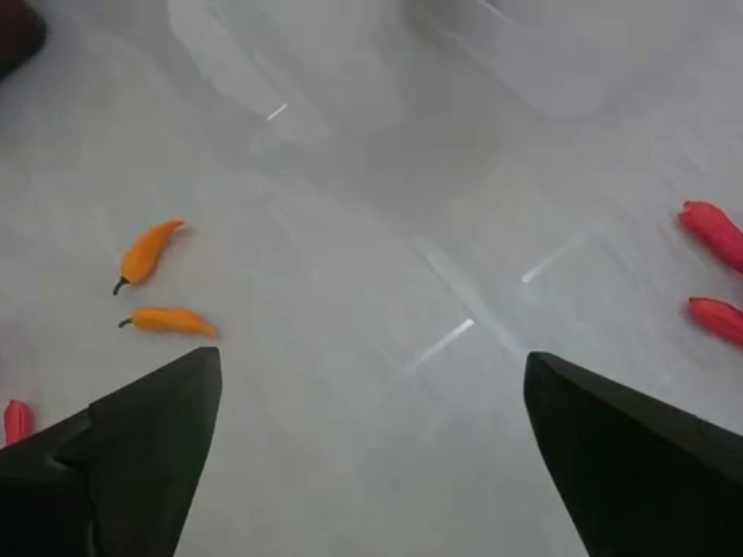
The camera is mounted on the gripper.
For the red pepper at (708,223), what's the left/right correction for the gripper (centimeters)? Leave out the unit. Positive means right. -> 17.9
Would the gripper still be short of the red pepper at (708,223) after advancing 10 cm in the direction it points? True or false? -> True.
